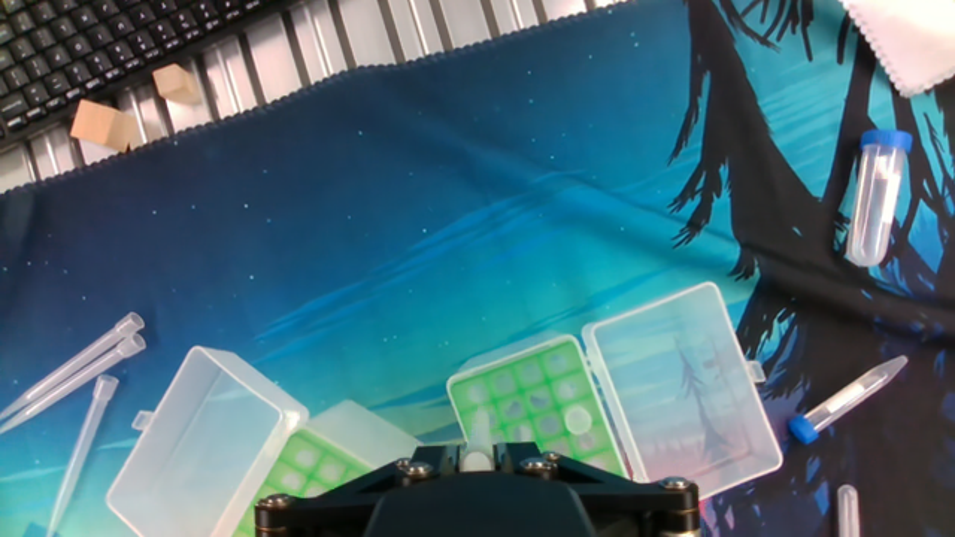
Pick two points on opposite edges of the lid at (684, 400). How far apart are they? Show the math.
Real size ≈ 15.7 cm
Edges: (649, 307), (718, 491)
Apparent size = √((718 - 649)² + (491 - 307)²) = 197 px
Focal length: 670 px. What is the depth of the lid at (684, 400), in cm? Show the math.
Depth = focal length × real size / apparent size = 670 × 15.7 / 197 = 53.4 cm
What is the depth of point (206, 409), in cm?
54.4
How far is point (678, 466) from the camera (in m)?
0.54
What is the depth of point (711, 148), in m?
0.55
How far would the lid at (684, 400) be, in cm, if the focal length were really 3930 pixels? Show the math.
Depth = focal length × real size / apparent size = 3930 × 15.7 / 197 = 313.2 cm
